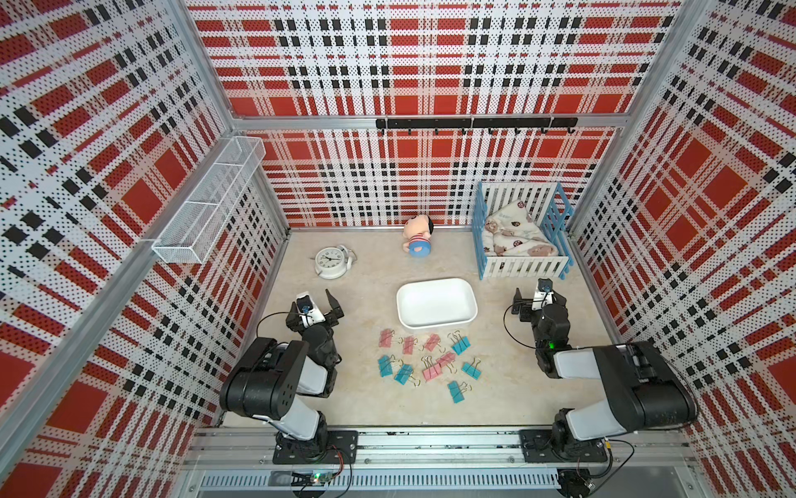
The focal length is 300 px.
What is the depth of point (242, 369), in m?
0.482
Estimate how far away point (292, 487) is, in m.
0.712
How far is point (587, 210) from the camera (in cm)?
115.7
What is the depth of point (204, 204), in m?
0.755
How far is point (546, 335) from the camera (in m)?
0.733
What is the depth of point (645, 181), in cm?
88.4
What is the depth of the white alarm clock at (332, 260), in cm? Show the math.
Edges: (320, 248), (345, 273)
True size ≈ 12.6 cm
Size in pixels = √((345 − 320)² + (273 − 248)²) = 35 px
Depth = focal length × true size / size in pixels = 300 × 12.6 / 35 = 108.0 cm
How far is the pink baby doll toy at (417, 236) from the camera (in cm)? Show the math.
Edges: (416, 257), (418, 214)
True size ≈ 16.7 cm
Size in pixels = √((418 − 416)² + (257 − 214)²) = 43 px
Depth = focal length × true size / size in pixels = 300 × 16.7 / 43 = 116.5 cm
